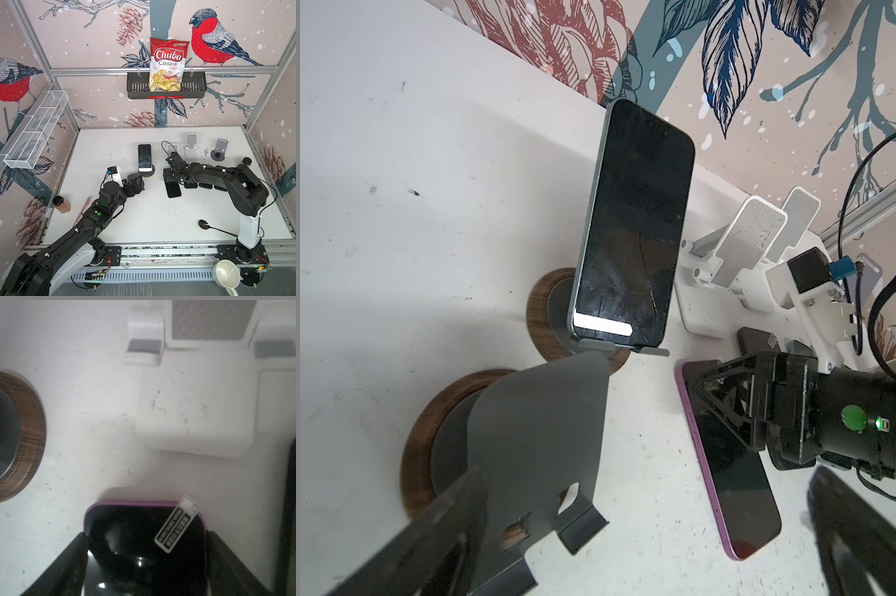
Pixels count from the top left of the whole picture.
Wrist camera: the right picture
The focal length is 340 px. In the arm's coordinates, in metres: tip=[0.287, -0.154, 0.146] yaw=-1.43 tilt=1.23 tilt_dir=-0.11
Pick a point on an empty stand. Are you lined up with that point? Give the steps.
Empty stand: pixel (532, 428)
Spot straight below the gripper: (522, 525)
Offset right in the picture ≈ -0.015 m (measured in the arm's xy plane; from this camera angle, the point appears right of the landing spot)
Offset up in the picture ≈ 0.029 m
Picture right, in the arm's axes = (cos(yaw), sin(yaw)) = (cos(-1.43), sin(-1.43)) = (0.140, -0.990)
Picture up, in the arm's axes = (-sin(yaw), cos(yaw)) = (0.990, 0.140)
Move = offset right × picture right + offset up × picture up = -0.015 × (0.140, -0.990) + 0.029 × (0.990, 0.140) = (0.027, 0.019) m
Goal = tip + move = (0.287, -0.154) + (0.027, 0.019) = (0.314, -0.135) m
Distance to move = √(0.027² + 0.019²) = 0.033 m
Lined up (within 0.02 m)? 0.033 ≥ 0.02, so no
